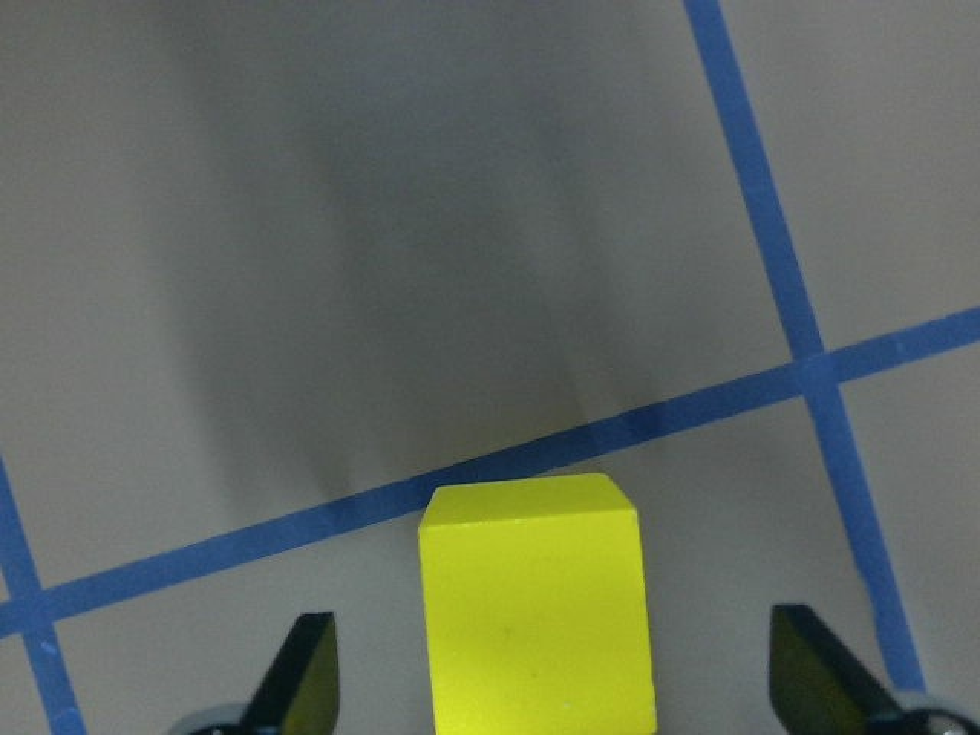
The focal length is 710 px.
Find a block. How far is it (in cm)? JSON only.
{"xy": [532, 562], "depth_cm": 15.8}
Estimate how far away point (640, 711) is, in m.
0.157
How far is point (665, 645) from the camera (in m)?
0.207
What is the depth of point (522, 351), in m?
0.207
